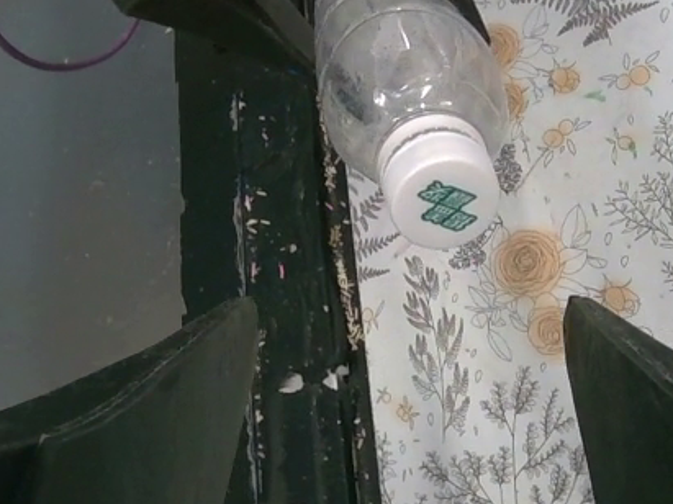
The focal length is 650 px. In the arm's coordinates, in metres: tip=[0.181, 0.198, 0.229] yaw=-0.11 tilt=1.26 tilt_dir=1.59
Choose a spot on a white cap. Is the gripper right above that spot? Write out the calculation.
White cap: pixel (439, 182)
Where the gripper would land: (573, 400)
Offset right in the picture ≈ 0.007 m (measured in the arm's xy plane; from this camera angle, the point appears left of the landing spot)
Offset up in the picture ≈ 0.033 m
Picture right, in the arm's axes = (cos(yaw), sin(yaw)) = (cos(-0.11), sin(-0.11)) = (0.994, -0.110)
Picture up, in the arm's axes = (-sin(yaw), cos(yaw)) = (0.110, 0.994)
Move = offset right × picture right + offset up × picture up = 0.007 × (0.994, -0.110) + 0.033 × (0.110, 0.994) = (0.011, 0.032) m
Goal = tip + move = (0.181, 0.198) + (0.011, 0.032) = (0.192, 0.230) m
Length of the move = √(0.011² + 0.032²) = 0.034 m
Lined up (within 0.02 m)? 0.034 ≥ 0.02, so no
